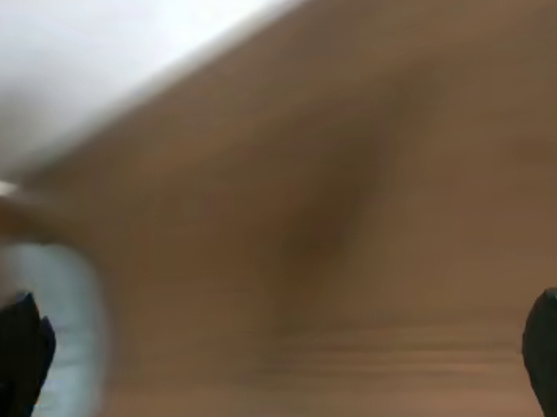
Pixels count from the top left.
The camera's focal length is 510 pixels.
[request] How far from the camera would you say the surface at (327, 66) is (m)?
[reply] 0.523 metres
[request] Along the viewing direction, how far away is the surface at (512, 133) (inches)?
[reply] 15.3 inches
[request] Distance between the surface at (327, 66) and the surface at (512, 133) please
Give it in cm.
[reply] 20.8 centimetres
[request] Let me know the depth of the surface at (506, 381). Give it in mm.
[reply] 361 millimetres
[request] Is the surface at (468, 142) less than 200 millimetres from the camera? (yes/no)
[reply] no
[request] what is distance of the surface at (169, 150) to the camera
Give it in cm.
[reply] 67.6 centimetres
